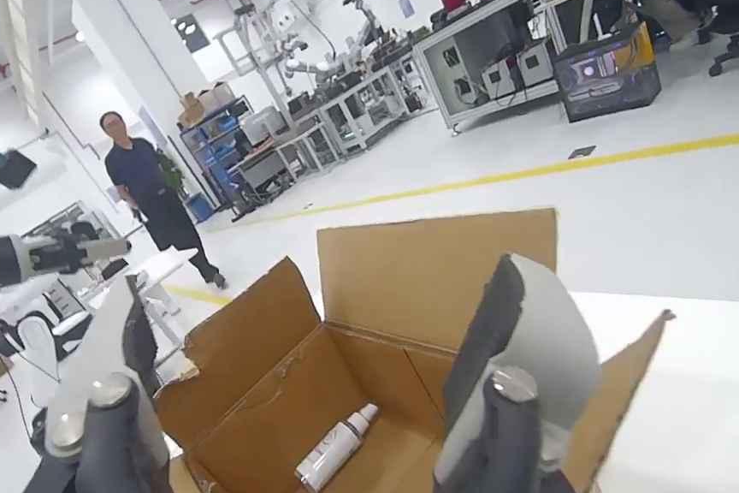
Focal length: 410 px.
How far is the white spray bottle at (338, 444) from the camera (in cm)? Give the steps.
Actual span ≈ 13.5 cm
Endpoints: (303, 484), (375, 405)
Apparent span = √((375 − 303)² + (484 − 405)²) = 107 px
Distance from the camera = focal length × actual span / apparent span = 410 × 13.5 / 107 = 51.7 cm
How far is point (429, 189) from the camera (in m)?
2.906
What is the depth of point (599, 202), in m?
1.735
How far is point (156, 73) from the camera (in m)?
5.352
